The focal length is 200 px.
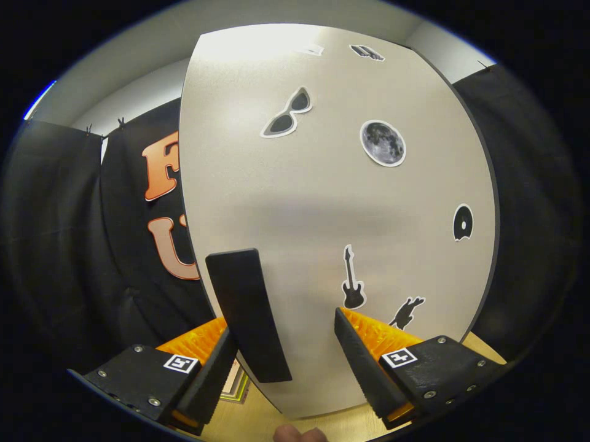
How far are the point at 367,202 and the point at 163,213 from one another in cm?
76.1

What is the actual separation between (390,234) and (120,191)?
105.0 cm

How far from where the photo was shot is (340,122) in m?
0.143

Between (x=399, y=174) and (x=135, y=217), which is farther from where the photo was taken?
(x=135, y=217)

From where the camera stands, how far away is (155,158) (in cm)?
68.2

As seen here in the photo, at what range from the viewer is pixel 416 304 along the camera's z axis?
0.526ft

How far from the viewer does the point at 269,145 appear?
13.9 cm

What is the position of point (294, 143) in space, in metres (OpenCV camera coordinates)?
(0.000, -0.067, 0.141)

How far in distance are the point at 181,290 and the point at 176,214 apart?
1.135 feet

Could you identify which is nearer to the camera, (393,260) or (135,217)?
(393,260)

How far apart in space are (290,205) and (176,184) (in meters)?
0.700

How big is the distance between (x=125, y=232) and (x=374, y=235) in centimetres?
95.7

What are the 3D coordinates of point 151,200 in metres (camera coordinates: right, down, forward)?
(-0.581, -0.104, 0.667)

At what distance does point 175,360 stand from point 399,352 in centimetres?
10.5

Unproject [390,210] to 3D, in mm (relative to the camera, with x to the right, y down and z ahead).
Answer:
(78, -10, 152)

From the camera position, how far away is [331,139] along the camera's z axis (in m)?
0.144

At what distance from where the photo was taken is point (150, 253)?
66.0cm

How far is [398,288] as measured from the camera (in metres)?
0.157

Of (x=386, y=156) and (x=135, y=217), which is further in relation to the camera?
(x=135, y=217)

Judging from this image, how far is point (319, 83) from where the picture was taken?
5.46 inches

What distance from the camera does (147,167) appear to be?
2.234 ft
